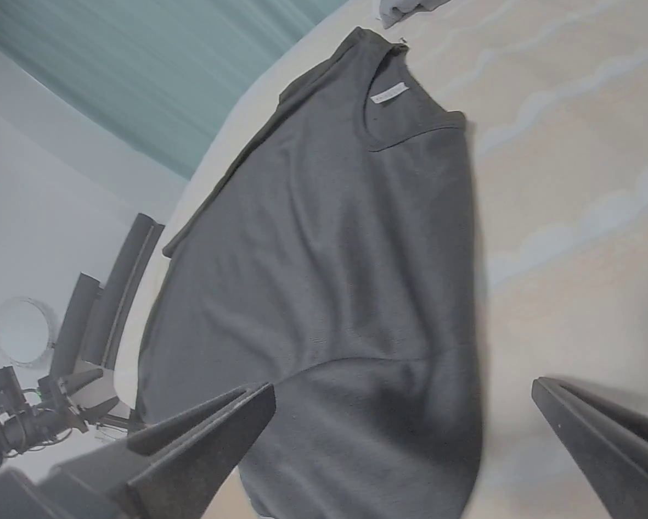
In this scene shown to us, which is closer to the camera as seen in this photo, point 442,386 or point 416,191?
point 442,386

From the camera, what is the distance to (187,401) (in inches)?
11.20

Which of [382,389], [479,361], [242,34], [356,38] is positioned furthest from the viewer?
[242,34]

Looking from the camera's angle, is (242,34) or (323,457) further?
(242,34)

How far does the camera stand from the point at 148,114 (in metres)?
2.01

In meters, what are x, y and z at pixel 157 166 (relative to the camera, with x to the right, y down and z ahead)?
(-1.572, -0.819, 2.473)

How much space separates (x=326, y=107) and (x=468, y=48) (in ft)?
0.59

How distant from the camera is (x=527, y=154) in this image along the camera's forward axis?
0.11 meters

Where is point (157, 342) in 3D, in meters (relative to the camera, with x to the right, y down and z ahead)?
(-0.284, 0.137, 0.457)

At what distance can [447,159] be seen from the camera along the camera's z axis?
0.14m

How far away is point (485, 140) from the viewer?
0.13m

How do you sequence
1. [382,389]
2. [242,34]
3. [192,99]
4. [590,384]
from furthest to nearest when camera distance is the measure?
[192,99], [242,34], [382,389], [590,384]

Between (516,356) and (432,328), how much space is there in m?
0.04

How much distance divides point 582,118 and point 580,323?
102 mm

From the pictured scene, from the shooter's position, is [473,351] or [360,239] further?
[360,239]

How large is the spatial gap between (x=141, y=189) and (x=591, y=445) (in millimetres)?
2923

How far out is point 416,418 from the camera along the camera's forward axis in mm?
103

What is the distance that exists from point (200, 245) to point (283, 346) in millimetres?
348

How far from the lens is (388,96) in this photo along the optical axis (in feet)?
0.74

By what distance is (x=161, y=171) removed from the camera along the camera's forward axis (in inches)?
97.95

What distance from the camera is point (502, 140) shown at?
12.6 centimetres

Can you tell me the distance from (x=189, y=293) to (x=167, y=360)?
99 millimetres

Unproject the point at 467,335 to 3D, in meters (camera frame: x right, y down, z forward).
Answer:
(0.055, 0.031, 0.101)
